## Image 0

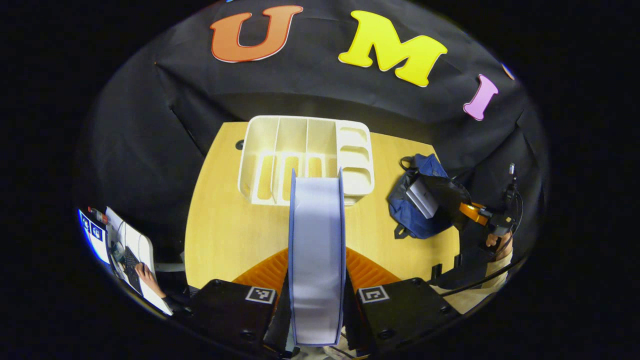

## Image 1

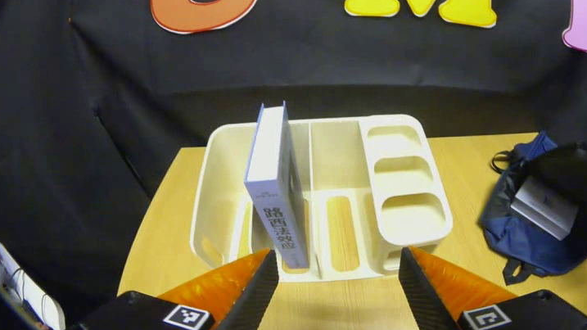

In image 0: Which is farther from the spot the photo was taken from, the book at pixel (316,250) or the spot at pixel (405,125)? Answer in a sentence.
The spot at pixel (405,125), it's more distant.
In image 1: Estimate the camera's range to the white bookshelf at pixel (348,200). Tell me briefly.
Roughly 47.2 cm.
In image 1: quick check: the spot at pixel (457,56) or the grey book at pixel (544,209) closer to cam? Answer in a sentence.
The grey book at pixel (544,209) is the nearer one.
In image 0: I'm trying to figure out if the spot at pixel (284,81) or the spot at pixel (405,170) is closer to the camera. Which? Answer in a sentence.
That would be the spot at pixel (284,81).
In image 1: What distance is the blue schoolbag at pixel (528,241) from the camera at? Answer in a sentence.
That's 29.4 cm.
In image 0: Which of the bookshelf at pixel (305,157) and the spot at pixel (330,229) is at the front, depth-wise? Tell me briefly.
Going with the spot at pixel (330,229).
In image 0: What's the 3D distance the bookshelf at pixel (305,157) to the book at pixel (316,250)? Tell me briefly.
roughly 44.6 cm
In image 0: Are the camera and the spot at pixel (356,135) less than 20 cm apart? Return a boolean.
False
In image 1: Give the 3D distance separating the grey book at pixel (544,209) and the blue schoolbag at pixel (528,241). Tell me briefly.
8.6 cm
